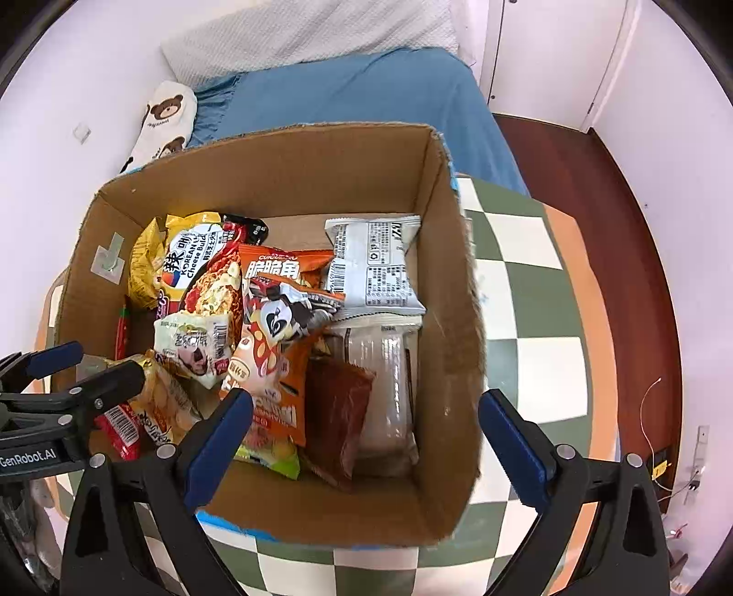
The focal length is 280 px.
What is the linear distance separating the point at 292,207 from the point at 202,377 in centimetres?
16.8

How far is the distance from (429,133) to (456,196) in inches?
2.20

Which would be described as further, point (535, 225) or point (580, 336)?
point (535, 225)

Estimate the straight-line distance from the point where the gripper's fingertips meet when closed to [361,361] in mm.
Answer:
77

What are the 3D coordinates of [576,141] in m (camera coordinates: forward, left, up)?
(1.206, -1.395, 1.118)

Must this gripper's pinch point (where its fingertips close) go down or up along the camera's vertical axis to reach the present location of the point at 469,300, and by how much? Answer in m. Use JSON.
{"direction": "up", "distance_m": 0.042}

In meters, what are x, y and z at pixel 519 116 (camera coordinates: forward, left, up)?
(1.280, -0.986, 1.243)

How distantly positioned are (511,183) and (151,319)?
2.662 feet

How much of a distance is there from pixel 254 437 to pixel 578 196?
1674 mm

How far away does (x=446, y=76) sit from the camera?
777mm

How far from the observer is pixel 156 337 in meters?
0.176

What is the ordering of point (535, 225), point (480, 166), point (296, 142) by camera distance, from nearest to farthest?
point (296, 142)
point (535, 225)
point (480, 166)

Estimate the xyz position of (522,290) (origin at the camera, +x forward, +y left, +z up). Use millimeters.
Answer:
(230, -145, 19)

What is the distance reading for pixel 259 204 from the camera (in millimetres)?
237

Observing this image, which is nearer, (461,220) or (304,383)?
(461,220)

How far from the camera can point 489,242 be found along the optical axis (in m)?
0.251

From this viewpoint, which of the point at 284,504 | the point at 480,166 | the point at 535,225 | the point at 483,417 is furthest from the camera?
the point at 480,166

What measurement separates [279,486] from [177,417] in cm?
10.4

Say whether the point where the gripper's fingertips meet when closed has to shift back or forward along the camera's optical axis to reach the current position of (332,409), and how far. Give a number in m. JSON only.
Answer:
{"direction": "forward", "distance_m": 0.054}

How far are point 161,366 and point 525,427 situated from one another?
23.1 centimetres

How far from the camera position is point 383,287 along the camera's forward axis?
21.0 centimetres

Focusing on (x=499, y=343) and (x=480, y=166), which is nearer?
(x=499, y=343)

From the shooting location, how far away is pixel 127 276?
0.235m

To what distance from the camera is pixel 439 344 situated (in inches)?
7.11

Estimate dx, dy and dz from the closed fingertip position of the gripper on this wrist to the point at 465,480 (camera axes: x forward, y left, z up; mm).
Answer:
(-13, -49, -48)

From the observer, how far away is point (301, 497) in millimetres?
153

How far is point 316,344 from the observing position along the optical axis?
8.40 inches
